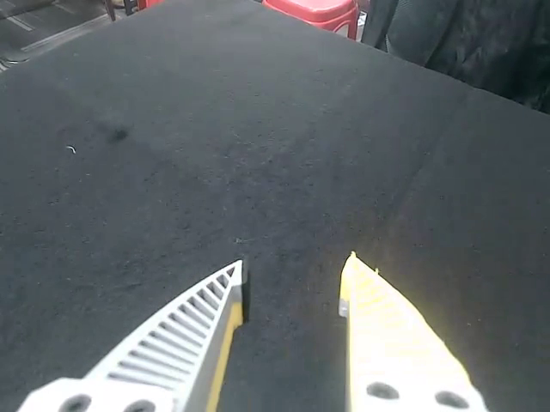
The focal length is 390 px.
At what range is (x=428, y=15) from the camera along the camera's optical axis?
1.997 ft

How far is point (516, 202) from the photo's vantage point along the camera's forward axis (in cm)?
32.5

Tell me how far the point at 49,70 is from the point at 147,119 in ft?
0.405

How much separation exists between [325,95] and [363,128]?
5.6 cm

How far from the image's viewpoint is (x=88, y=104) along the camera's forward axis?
36.1 centimetres

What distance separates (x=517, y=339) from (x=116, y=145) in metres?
0.331

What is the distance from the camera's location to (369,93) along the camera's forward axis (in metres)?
0.400

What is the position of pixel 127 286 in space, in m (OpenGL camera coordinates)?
(-0.092, -0.056, -0.259)

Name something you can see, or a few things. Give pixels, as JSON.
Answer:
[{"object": "red stool", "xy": [309, 9]}]

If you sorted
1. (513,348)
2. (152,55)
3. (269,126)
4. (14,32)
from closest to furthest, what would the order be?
(513,348), (269,126), (152,55), (14,32)

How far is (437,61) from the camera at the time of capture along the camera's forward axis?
2.070 feet

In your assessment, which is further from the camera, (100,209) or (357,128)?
(357,128)

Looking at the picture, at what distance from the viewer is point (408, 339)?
0.291ft

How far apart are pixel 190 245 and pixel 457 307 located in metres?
0.189

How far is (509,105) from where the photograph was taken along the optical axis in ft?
1.326

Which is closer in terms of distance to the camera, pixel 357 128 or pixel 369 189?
pixel 369 189

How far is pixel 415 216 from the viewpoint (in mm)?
309

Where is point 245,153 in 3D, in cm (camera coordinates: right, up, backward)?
(-1.8, 4.2, -33.8)
